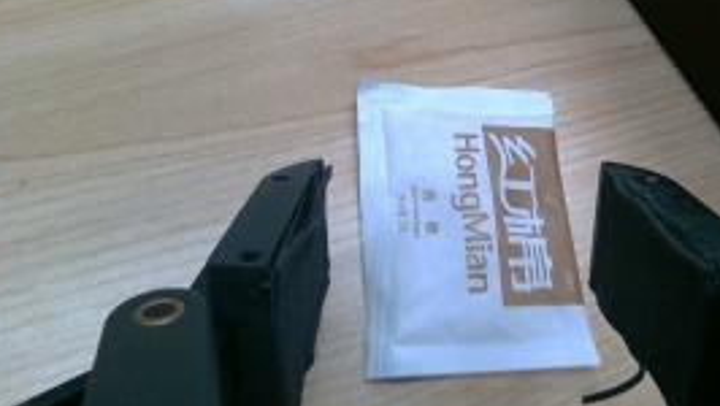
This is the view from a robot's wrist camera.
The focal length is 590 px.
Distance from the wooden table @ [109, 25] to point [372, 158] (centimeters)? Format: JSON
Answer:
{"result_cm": 7.2}
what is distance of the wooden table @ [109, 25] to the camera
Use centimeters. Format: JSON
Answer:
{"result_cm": 14.7}
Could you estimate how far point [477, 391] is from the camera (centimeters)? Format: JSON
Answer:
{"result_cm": 12.2}
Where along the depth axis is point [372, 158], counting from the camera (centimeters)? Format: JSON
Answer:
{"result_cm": 13.8}
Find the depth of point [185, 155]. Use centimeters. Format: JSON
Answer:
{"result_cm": 13.6}
